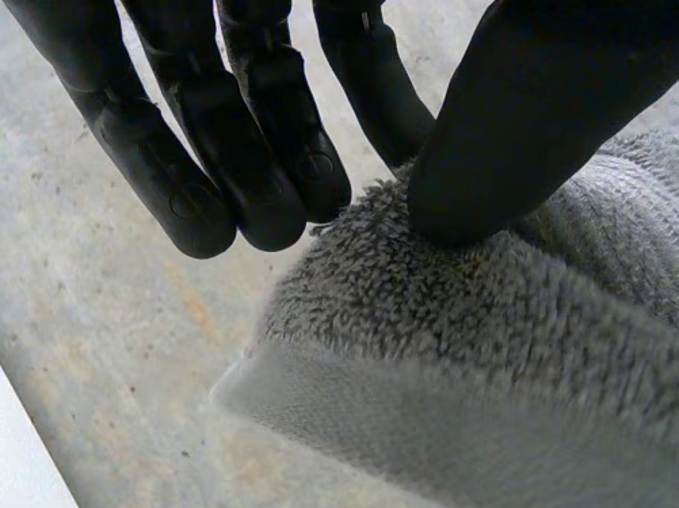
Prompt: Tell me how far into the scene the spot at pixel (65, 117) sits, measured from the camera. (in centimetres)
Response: approx. 63.3 centimetres

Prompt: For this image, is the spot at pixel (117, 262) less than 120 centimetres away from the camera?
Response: yes

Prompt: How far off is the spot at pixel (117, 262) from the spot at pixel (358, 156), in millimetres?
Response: approx. 304 millimetres

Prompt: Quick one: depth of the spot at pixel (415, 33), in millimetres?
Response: approx. 627 millimetres

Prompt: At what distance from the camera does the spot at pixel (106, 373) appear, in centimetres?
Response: approx. 58.8 centimetres

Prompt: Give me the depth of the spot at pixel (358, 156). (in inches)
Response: approx. 24.5 inches

